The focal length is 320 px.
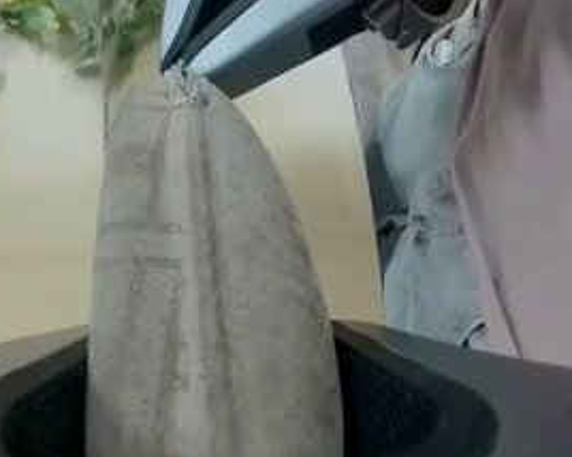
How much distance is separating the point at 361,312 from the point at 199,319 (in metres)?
0.252

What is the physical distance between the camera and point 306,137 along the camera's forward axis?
311 mm

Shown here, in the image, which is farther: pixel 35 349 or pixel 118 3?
pixel 118 3

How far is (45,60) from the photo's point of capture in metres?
0.308

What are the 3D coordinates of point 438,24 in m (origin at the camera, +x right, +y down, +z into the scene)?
(0.074, -0.089, 0.127)

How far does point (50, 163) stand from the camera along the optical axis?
298mm

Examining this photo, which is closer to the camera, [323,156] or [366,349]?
[366,349]

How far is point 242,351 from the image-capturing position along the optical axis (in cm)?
7.7

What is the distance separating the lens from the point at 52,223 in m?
0.294

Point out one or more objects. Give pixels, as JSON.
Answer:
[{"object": "glasses case", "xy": [212, 329]}]

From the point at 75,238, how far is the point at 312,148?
26.1cm

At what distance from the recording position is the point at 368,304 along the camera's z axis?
0.305m

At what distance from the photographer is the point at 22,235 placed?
0.955ft

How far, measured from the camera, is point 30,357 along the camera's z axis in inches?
2.87

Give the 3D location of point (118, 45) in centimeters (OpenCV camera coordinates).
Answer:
(-18.6, -20.4, 29.3)

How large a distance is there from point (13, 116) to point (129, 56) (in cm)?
17.5

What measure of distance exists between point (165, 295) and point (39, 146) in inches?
14.00

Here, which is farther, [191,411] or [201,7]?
[201,7]
